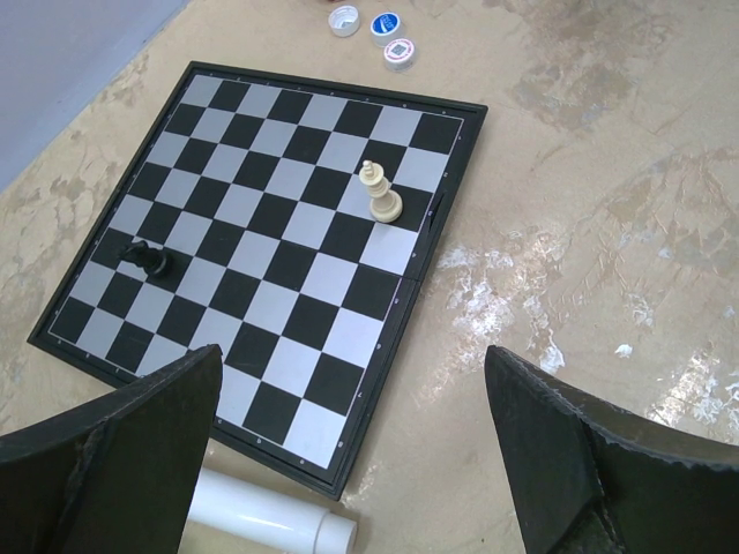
- camera frame (x right, y up, z backward): where is the white tube relative to the fingertip point, in millimeters?
= (-73, -127, -142)
